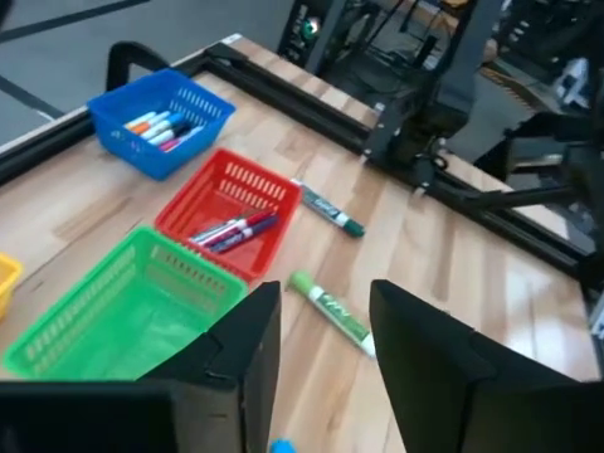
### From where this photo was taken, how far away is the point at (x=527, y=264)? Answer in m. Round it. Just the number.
0.66

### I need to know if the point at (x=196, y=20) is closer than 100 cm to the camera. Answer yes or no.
No

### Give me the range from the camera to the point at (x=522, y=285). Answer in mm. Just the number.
620

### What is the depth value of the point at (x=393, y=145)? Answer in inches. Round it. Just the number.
27

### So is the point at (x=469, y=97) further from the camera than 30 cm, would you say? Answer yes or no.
Yes

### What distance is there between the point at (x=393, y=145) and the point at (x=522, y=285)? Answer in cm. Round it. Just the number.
29

